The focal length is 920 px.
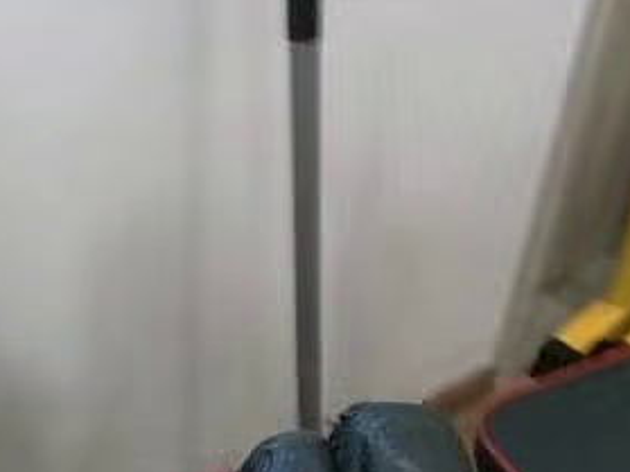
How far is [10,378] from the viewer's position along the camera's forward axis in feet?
2.436

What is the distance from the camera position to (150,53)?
0.682 metres

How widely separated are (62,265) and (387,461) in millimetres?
676

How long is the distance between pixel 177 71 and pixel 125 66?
1.81 inches

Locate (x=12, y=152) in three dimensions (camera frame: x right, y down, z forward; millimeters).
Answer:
(-215, -58, 646)

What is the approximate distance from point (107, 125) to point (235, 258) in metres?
0.205

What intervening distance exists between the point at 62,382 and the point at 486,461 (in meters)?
0.376

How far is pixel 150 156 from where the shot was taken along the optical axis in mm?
729

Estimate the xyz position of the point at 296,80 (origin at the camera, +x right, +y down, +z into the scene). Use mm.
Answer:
(-13, -107, 644)

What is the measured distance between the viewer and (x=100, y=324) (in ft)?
2.559

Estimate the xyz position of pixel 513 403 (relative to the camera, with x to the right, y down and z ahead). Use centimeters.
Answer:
(14.2, 12.1, 65.2)

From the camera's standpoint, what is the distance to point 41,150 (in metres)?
0.663

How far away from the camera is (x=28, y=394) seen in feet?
2.505

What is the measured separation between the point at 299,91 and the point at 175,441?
428mm

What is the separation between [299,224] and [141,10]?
7.66 inches

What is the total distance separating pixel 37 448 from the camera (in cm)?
80.0

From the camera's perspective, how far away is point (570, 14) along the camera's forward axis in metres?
0.984

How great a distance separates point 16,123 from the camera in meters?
0.638
